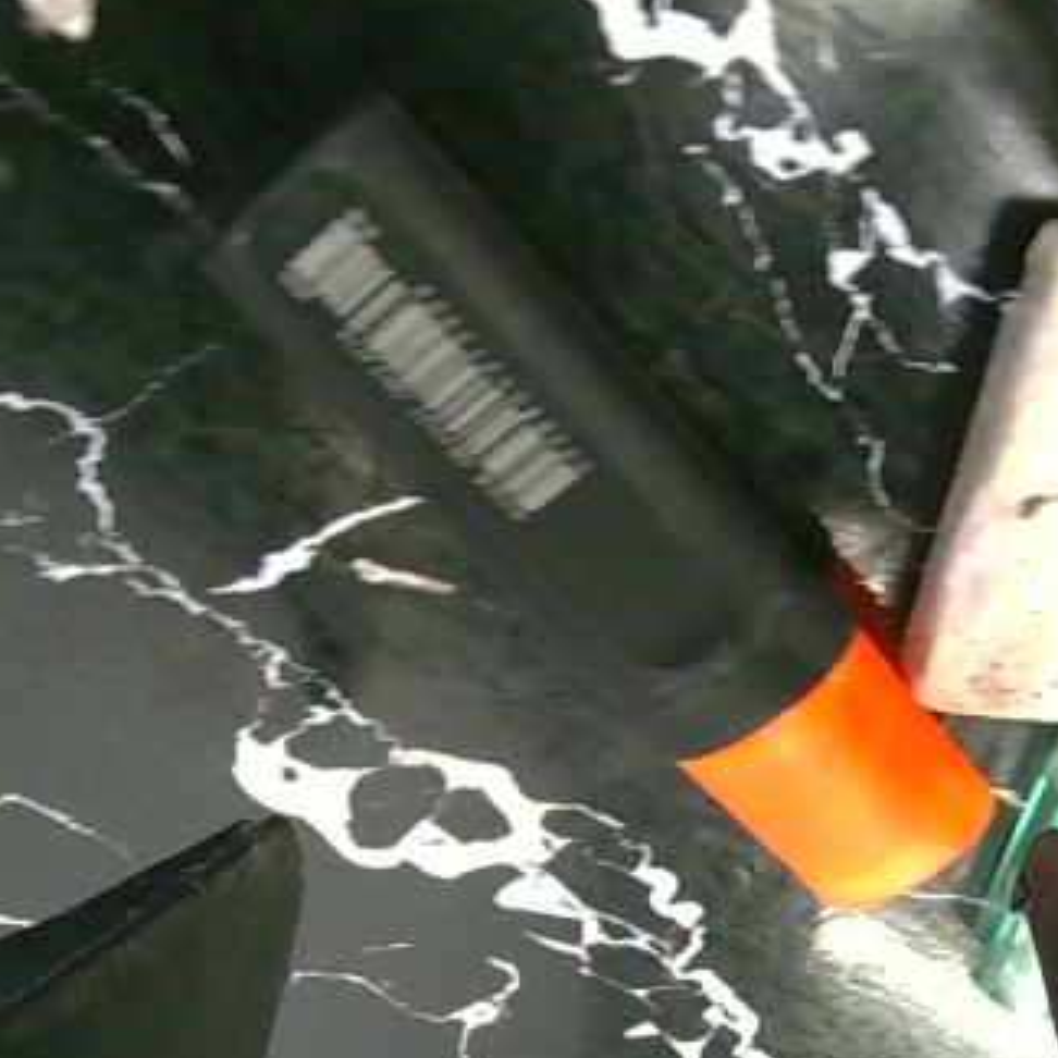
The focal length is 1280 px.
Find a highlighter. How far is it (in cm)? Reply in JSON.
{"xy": [409, 311], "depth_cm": 12.1}
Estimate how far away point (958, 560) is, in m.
0.14
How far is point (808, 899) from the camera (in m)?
0.18
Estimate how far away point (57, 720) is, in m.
0.16
